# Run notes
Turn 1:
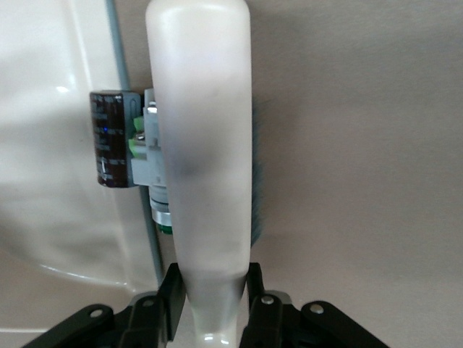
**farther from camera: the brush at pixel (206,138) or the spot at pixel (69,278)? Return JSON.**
{"answer": "spot at pixel (69,278)"}

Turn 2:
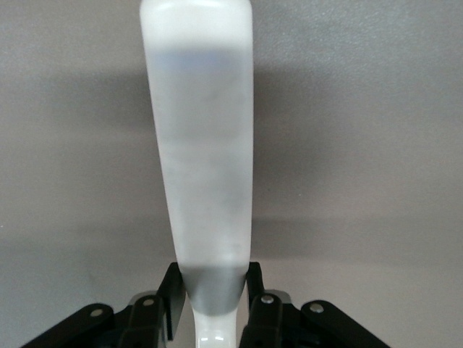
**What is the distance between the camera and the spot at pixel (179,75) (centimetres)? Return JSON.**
{"answer_cm": 10.9}

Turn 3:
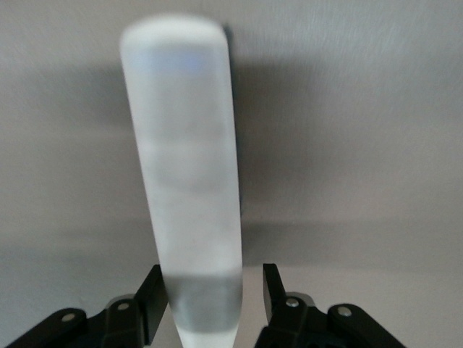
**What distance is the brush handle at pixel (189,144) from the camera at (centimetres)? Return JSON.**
{"answer_cm": 11.3}

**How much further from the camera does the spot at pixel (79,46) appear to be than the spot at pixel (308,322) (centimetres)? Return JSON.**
{"answer_cm": 3.3}

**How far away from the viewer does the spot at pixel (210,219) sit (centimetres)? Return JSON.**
{"answer_cm": 12.5}

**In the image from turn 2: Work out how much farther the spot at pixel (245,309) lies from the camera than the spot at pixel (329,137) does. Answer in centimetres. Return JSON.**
{"answer_cm": 3.6}

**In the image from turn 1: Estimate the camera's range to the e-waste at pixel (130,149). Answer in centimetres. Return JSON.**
{"answer_cm": 15.3}

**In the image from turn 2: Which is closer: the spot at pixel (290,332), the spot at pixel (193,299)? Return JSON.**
{"answer": "spot at pixel (290,332)"}

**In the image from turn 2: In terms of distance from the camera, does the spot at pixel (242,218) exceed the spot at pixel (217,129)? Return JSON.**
{"answer": true}

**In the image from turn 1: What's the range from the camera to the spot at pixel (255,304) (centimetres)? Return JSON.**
{"answer_cm": 11.4}

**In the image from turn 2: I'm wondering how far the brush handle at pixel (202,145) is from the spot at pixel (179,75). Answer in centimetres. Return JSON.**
{"answer_cm": 3.0}

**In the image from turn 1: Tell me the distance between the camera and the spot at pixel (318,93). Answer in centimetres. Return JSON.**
{"answer_cm": 15.3}

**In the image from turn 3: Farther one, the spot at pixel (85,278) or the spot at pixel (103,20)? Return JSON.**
{"answer": "spot at pixel (85,278)"}

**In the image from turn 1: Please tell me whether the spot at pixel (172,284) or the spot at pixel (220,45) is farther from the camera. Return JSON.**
{"answer": "spot at pixel (172,284)"}

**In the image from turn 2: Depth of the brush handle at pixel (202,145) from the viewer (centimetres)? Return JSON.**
{"answer_cm": 12.0}

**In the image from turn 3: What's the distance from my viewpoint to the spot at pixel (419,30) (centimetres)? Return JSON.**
{"answer_cm": 12.2}

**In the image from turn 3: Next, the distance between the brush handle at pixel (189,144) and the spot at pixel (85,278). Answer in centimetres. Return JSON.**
{"answer_cm": 14.6}

